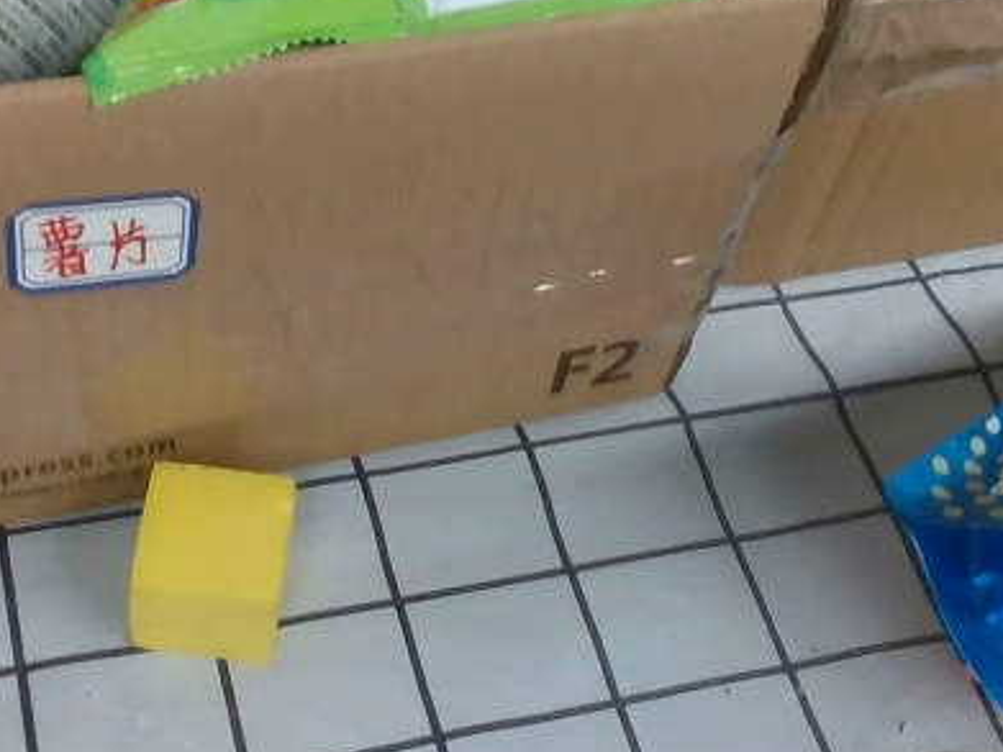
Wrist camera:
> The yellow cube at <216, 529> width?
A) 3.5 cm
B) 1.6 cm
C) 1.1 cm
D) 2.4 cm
A)
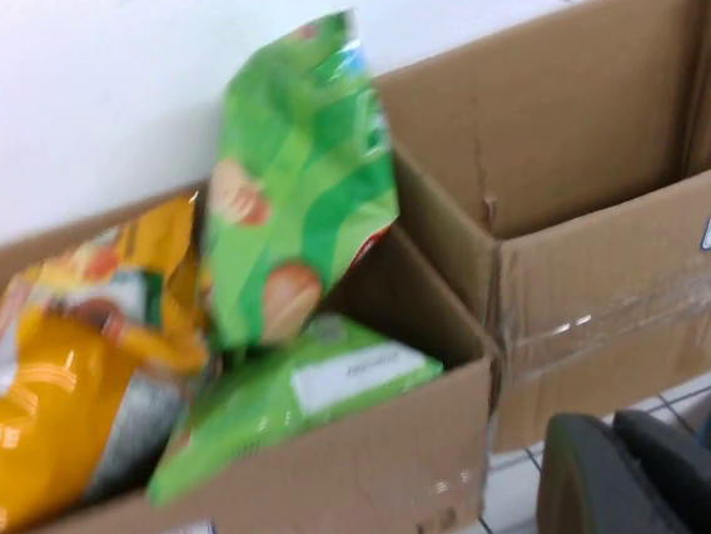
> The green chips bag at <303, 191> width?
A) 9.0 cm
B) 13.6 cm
A)
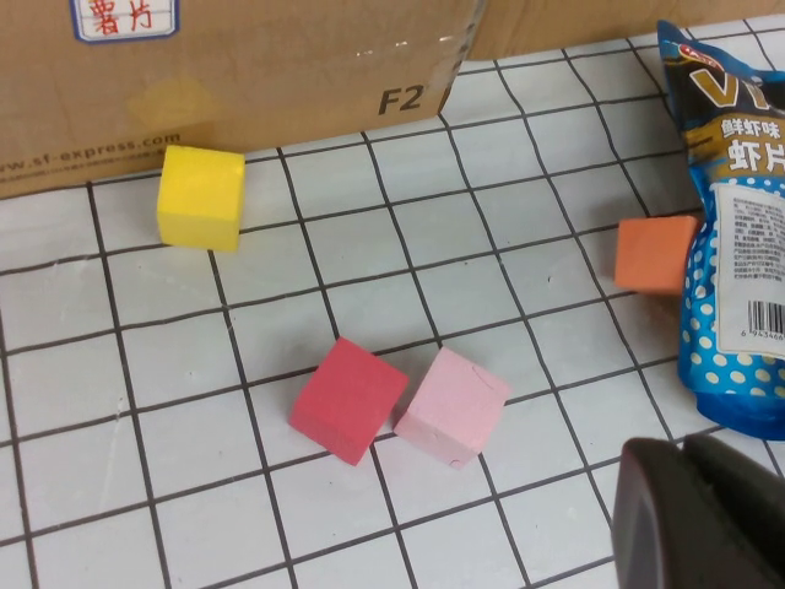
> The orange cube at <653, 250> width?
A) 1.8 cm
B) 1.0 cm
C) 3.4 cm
C)
